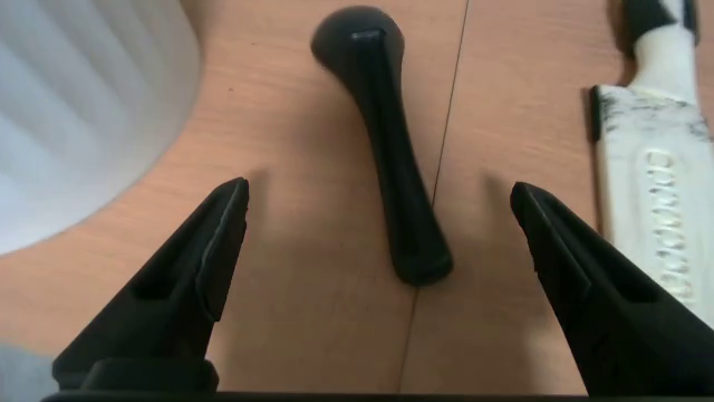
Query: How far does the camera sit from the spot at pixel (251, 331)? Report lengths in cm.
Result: Somewhere near 15.2 cm.
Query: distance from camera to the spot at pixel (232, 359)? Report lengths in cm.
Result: About 14.7 cm.
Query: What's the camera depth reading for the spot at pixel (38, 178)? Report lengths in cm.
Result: Approximately 13.4 cm.
